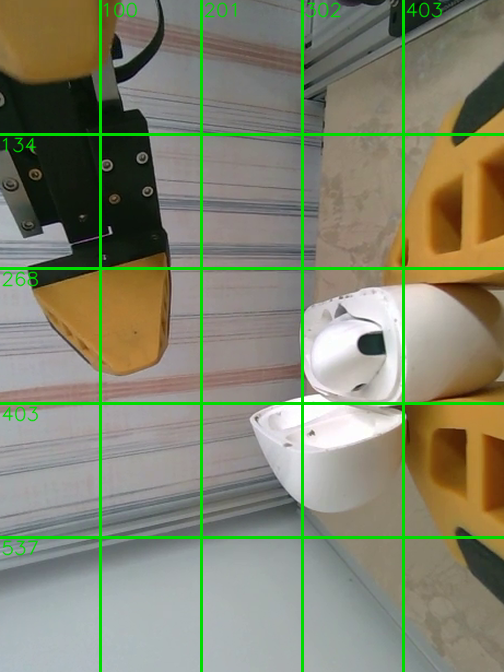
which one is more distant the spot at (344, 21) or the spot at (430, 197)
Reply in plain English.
The spot at (344, 21) sits farther back.
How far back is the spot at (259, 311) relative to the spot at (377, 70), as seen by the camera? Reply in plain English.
Approximately 22.3 cm.
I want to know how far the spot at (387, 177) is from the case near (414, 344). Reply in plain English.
It's about 53.5 cm.
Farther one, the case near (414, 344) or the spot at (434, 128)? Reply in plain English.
The spot at (434, 128), I'd say.
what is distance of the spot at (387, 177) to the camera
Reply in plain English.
Somewhere near 53.7 cm.
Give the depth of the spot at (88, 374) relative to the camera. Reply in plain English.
Looks like 67.4 cm.
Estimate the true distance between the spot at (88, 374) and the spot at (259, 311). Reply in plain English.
Around 30.8 cm, point to point.
